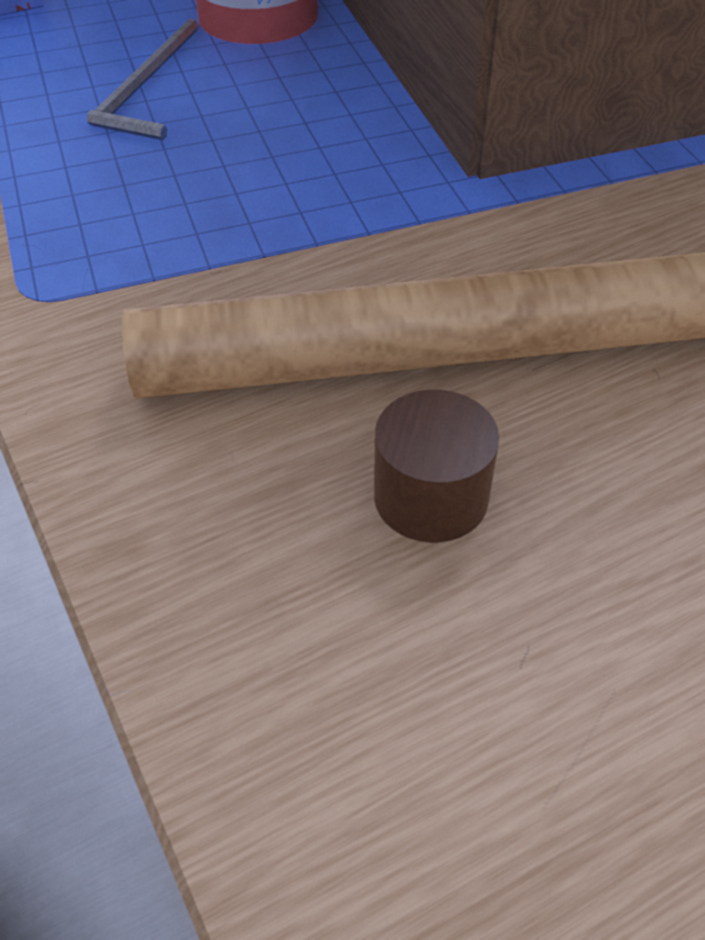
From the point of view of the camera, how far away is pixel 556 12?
30.0 cm

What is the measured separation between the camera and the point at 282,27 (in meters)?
0.403

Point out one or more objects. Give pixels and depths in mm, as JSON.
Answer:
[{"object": "cylinder", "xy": [434, 464], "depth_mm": 223}]

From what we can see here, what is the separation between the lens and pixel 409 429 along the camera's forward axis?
0.230m

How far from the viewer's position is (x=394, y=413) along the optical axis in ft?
0.766

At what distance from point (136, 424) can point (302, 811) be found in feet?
0.394

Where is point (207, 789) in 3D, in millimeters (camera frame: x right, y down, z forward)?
(-31, 67, 198)

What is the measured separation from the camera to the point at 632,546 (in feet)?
0.778

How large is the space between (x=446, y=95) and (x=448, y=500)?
0.184 m

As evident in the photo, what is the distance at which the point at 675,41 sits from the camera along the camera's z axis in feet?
1.057

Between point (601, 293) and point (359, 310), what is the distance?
6.8cm

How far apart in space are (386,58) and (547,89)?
9.8 centimetres

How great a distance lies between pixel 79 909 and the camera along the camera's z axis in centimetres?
103.0

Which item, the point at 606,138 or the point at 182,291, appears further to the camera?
the point at 606,138

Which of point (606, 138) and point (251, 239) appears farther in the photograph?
point (606, 138)

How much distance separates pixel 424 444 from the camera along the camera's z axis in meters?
0.227

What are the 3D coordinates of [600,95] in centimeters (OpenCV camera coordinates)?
(8.7, -13.1, 32.9)

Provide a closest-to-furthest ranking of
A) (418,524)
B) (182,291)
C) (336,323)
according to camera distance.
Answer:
(418,524) → (336,323) → (182,291)
